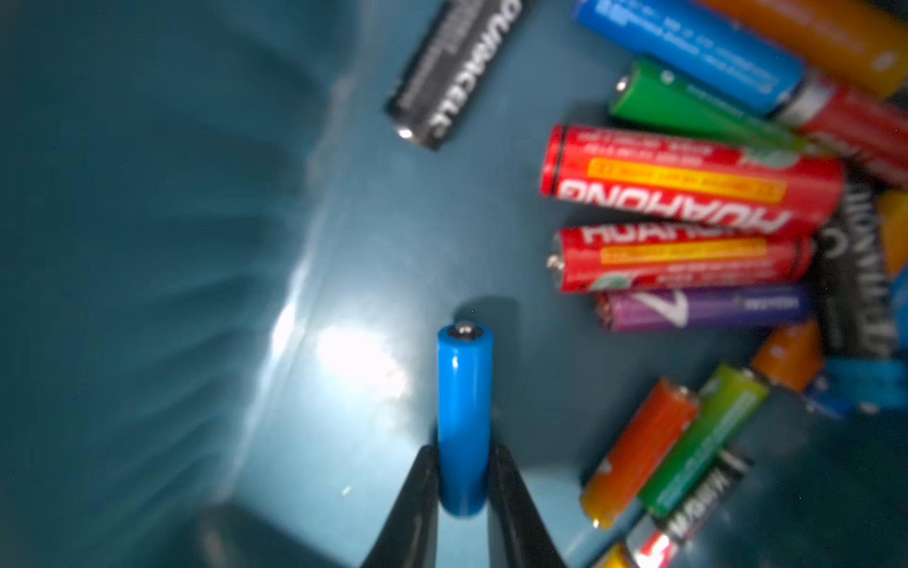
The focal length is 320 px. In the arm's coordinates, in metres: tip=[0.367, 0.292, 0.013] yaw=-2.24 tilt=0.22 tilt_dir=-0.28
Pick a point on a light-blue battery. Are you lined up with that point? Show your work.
Light-blue battery: at (464, 394)
Spot straight below the gripper: (455, 465)
Error right in the picture ≈ 0.003 m
Error up in the picture ≈ 0.029 m
Picture right, in the arm's axes = (cos(yaw), sin(yaw)) = (cos(-2.24), sin(-2.24)) = (-0.620, -0.784)
Picture up, in the arm's axes = (-sin(yaw), cos(yaw)) = (0.784, -0.620)
Move = error right · picture right + error up · picture up = 0.003 · (-0.620, -0.784) + 0.029 · (0.784, -0.620) = (0.021, -0.020) m
Goal = tip + move = (0.367, 0.292) + (0.021, -0.020) = (0.388, 0.272) m
Distance to move = √(0.021² + (-0.020)²) = 0.029 m
Lined up (within 0.02 m)? 0.029 ≥ 0.02, so no
